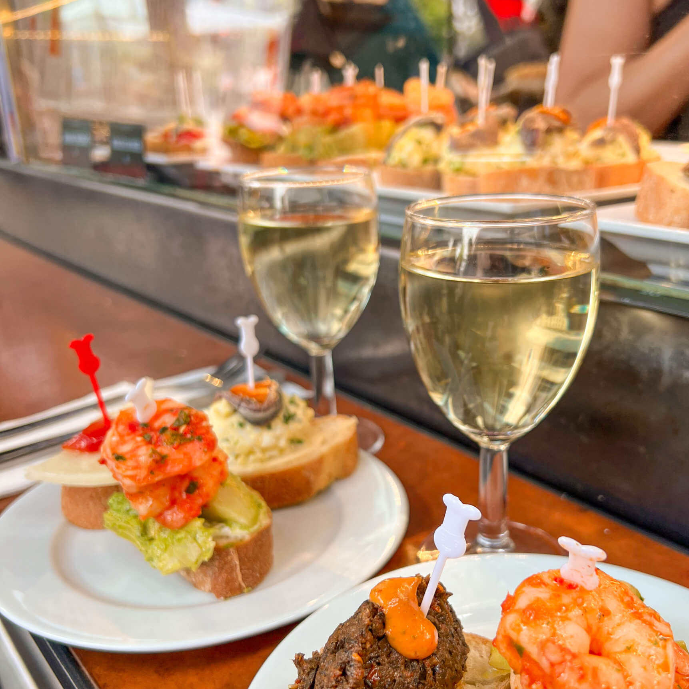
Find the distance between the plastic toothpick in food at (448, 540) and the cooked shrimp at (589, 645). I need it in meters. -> about 0.051 m
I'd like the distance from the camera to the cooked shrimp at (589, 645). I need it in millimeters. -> about 295 mm
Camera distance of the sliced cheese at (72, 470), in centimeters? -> about 45.3 cm
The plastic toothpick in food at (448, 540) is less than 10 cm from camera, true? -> no
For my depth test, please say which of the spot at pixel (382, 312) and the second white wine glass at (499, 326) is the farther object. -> the spot at pixel (382, 312)
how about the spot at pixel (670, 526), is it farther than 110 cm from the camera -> no
